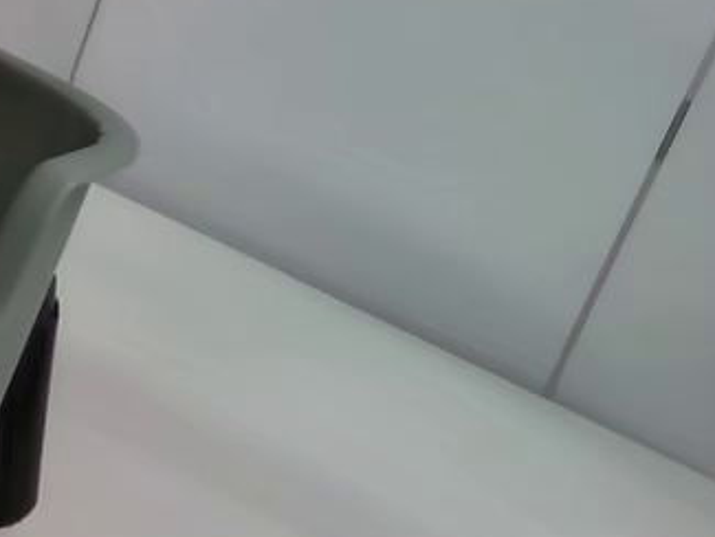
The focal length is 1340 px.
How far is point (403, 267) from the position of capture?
891 millimetres

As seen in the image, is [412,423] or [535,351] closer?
[412,423]

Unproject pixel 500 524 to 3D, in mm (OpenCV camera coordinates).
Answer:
(72, 128, 673)

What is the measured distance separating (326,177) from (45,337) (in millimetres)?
460

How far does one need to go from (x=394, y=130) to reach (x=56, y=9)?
24.7cm

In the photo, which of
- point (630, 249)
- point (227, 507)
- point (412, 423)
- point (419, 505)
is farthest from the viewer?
point (630, 249)

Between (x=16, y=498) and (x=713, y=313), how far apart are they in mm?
514

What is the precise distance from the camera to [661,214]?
84.2 cm

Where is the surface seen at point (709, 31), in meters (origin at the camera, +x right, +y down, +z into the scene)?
(0.216, -0.146, 0.815)

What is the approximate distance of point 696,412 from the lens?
33.83 inches

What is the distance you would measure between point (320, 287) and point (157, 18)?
210 mm

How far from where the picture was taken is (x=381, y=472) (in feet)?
2.210

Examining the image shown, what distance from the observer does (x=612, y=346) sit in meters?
0.866

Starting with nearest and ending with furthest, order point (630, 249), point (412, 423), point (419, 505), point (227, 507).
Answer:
1. point (227, 507)
2. point (419, 505)
3. point (412, 423)
4. point (630, 249)

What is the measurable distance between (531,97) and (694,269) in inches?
5.91

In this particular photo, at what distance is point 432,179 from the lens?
87.5 cm

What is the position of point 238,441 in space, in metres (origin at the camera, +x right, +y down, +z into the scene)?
(-0.056, 0.082, 0.642)

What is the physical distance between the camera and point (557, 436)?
81.9 cm

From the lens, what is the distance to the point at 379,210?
887 mm

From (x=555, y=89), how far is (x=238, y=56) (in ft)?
0.693

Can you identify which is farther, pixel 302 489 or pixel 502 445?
pixel 502 445

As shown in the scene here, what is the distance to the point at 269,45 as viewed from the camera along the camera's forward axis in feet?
2.898

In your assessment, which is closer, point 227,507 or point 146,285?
point 227,507
